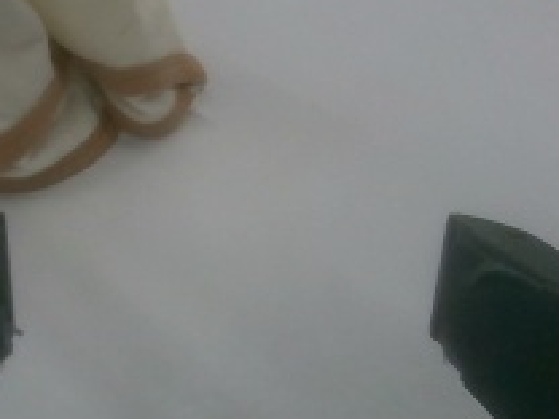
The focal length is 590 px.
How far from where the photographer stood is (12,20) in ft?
0.56

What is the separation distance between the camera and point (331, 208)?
22.5 centimetres

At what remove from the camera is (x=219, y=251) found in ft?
0.66

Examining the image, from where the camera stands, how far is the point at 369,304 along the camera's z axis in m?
0.20

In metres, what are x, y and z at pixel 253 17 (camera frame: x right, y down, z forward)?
(-0.015, -0.106, 0.323)

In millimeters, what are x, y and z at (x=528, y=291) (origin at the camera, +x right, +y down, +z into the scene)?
(31, 10, 81)

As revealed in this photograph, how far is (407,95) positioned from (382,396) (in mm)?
160

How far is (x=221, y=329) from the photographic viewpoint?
179 mm

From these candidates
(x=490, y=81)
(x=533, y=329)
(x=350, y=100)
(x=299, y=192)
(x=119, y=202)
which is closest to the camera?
(x=533, y=329)

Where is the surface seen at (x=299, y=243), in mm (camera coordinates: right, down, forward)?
(6, 12, 210)

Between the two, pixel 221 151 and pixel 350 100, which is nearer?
pixel 221 151

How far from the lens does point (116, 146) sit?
229mm

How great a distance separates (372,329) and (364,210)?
53mm

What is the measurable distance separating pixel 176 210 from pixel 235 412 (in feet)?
0.26

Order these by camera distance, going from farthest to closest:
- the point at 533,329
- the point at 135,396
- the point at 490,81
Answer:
the point at 490,81, the point at 135,396, the point at 533,329

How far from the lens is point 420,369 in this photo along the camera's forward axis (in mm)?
182

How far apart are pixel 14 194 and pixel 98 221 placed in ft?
0.11

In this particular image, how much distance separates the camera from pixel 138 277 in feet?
0.61

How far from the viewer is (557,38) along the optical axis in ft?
1.16

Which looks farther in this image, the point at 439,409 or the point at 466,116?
the point at 466,116

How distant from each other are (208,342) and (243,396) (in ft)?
0.06

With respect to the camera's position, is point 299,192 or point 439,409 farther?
point 299,192

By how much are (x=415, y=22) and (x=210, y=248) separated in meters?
0.21
